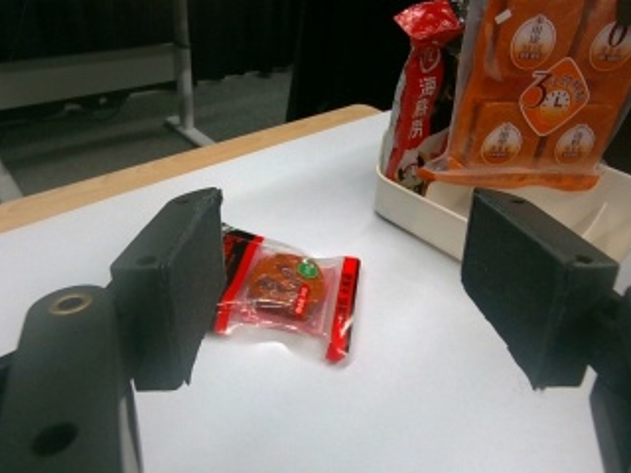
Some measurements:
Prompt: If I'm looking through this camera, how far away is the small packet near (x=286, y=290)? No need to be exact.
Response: Its depth is about 13 in.

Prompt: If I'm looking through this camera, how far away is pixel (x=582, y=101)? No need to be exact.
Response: Its depth is about 13 in.

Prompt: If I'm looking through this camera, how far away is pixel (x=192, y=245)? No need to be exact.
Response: Its depth is about 3 in.

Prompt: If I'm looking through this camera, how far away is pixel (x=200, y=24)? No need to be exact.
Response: Its depth is about 88 in.

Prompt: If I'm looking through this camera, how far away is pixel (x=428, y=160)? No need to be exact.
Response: Its depth is about 17 in.

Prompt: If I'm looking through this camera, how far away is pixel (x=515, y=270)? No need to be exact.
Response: Its depth is about 3 in.

